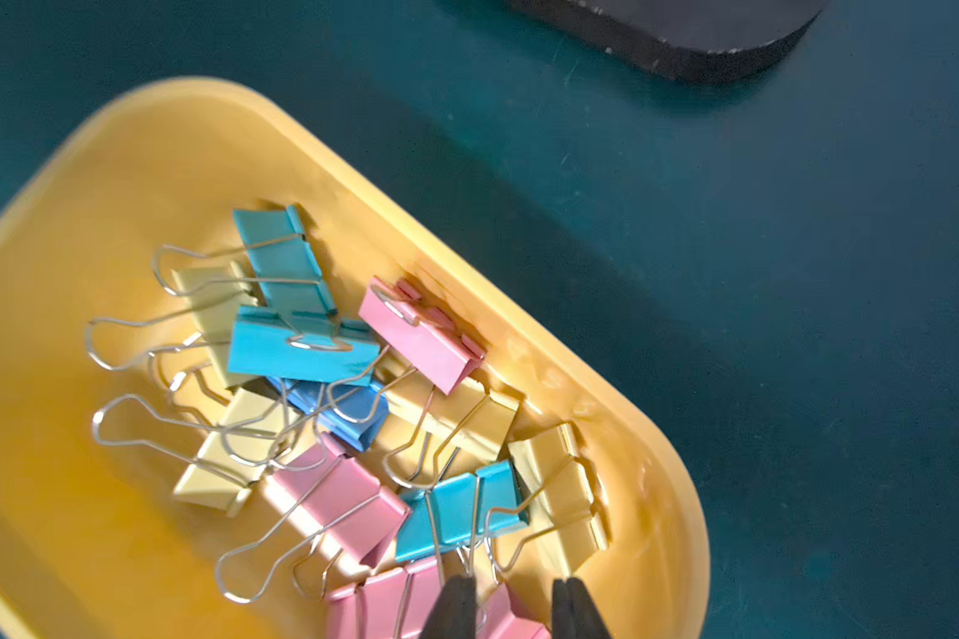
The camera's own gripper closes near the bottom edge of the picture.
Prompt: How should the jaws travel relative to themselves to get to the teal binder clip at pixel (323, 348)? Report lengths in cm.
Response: 7.3 to the left / 1.8 up / 9.2 forward

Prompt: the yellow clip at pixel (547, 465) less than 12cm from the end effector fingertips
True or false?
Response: True

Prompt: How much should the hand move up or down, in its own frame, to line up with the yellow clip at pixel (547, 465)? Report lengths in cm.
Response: 2.9 down

